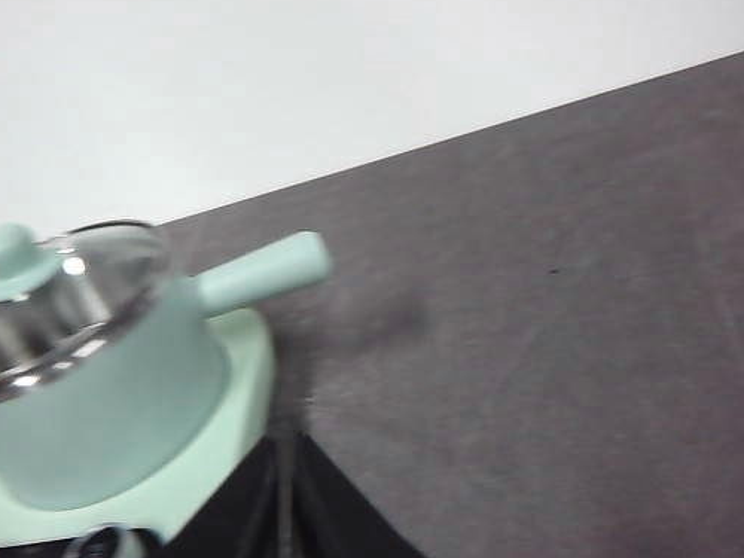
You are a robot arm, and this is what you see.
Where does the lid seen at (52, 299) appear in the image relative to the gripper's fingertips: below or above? The lid seen at (52, 299) appears above the gripper's fingertips in the image.
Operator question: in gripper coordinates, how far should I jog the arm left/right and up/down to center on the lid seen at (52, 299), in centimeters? Shift 12.4 centimeters left and 6.1 centimeters down.
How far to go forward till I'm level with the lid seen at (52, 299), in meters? Roughly 0.234 meters ahead of the tips.
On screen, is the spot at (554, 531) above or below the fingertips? The spot at (554, 531) appears below the fingertips in the picture.
